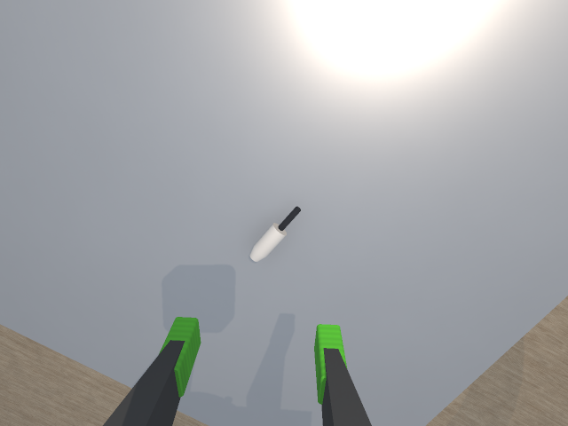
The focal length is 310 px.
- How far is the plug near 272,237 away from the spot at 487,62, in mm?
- They're about 147 mm apart.
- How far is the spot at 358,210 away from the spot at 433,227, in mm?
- They're about 47 mm apart.
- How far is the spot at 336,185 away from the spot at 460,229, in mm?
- They're about 80 mm apart.
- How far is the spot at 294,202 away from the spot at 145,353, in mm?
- They're about 167 mm apart.
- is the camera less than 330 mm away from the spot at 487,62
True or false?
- true
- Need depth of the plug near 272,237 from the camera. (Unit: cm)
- It's roughly 18.5 cm from the lens.
